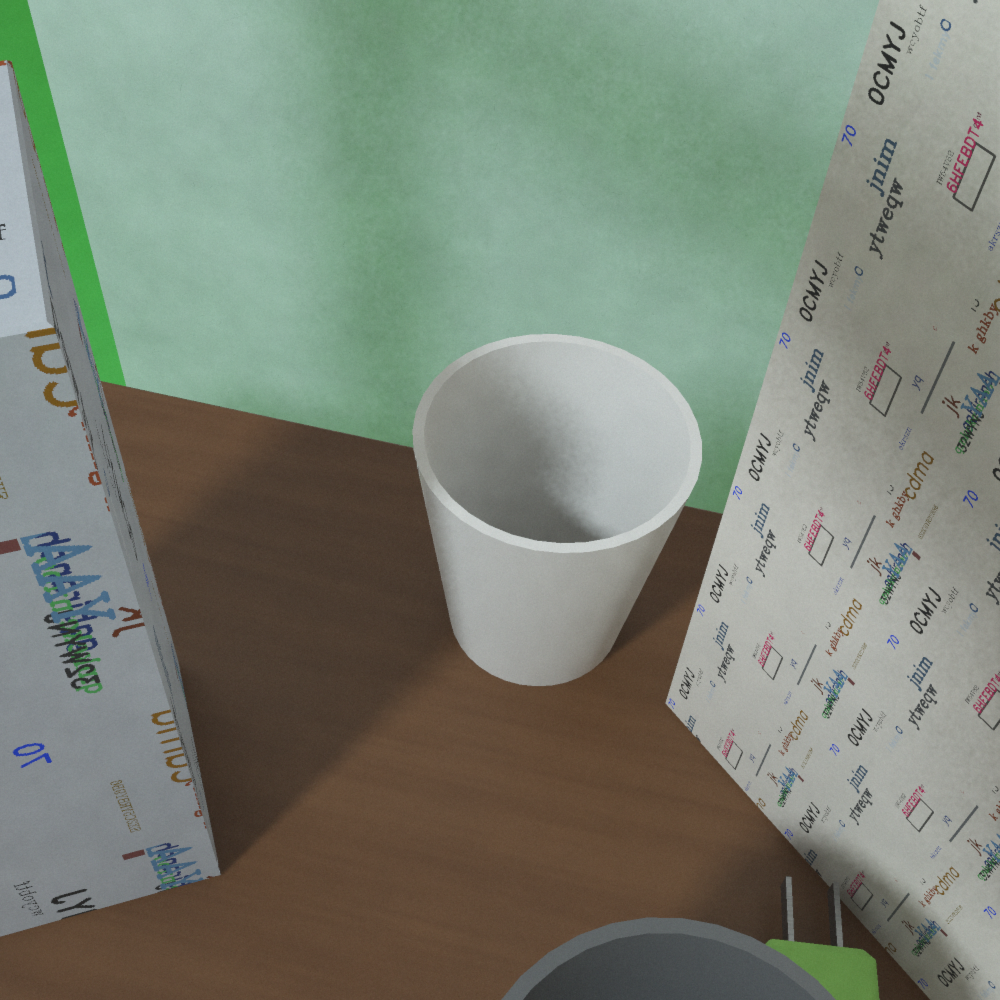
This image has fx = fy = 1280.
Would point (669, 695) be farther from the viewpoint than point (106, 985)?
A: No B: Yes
B: Yes
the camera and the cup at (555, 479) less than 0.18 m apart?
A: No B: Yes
A: No
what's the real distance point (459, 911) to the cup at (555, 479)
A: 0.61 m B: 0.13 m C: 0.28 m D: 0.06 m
B: 0.13 m
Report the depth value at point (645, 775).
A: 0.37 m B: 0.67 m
A: 0.37 m
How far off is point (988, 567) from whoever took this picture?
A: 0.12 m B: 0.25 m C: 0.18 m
B: 0.25 m
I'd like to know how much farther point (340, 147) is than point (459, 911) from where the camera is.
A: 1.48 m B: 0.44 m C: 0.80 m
B: 0.44 m
